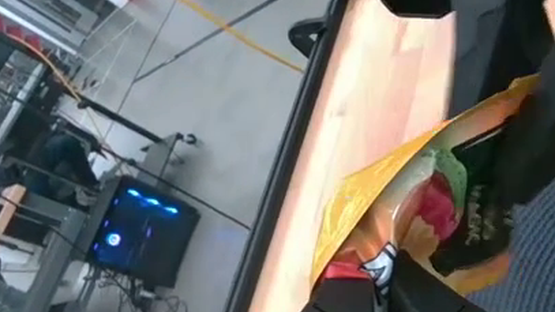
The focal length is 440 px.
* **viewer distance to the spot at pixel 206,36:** 4.10 meters
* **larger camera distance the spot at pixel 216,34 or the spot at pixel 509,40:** the spot at pixel 216,34
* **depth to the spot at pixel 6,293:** 2.84 meters
